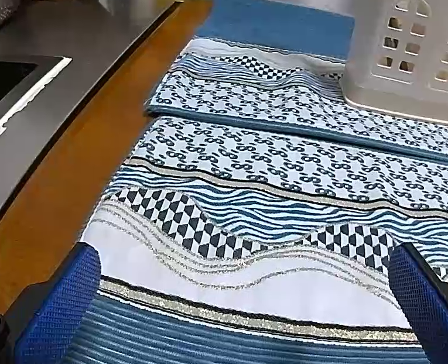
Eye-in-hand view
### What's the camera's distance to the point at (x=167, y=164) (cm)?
Around 26.0 centimetres.

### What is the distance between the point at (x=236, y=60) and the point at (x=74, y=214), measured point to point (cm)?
25.0 centimetres or so.

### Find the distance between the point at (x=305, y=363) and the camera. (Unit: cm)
I'd estimate 16.1 centimetres.

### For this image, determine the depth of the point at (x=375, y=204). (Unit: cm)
Maybe 23.8 centimetres.

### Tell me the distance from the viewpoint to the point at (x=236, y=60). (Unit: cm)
Its depth is about 38.3 centimetres.

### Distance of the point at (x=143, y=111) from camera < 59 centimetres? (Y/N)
Y

